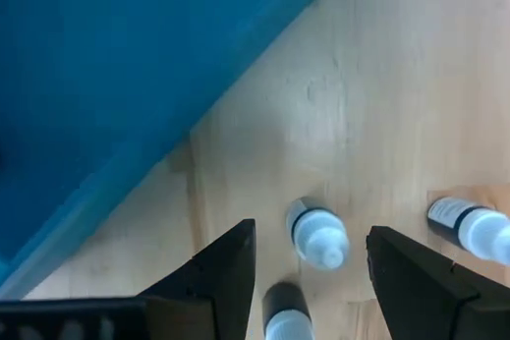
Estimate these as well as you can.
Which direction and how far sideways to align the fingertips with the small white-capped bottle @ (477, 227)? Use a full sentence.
Taken left-right from the claw, the small white-capped bottle @ (477, 227) is located 2.3 inches to the right.

